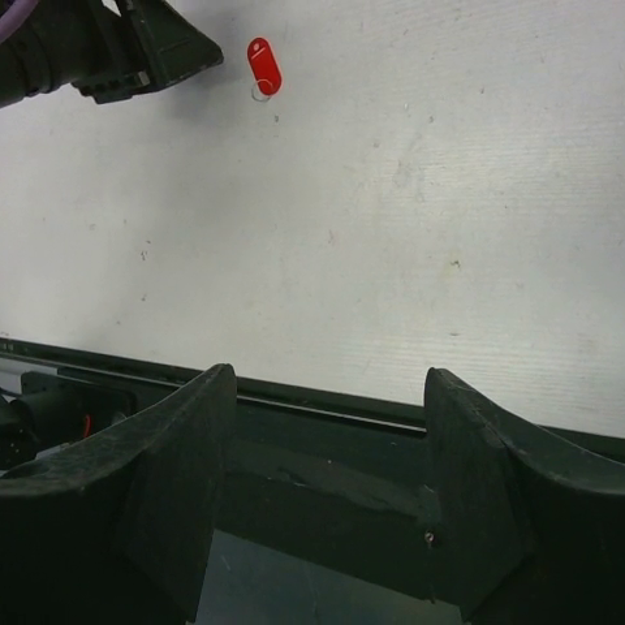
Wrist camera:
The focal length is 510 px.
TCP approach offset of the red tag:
33 cm
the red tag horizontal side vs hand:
Left
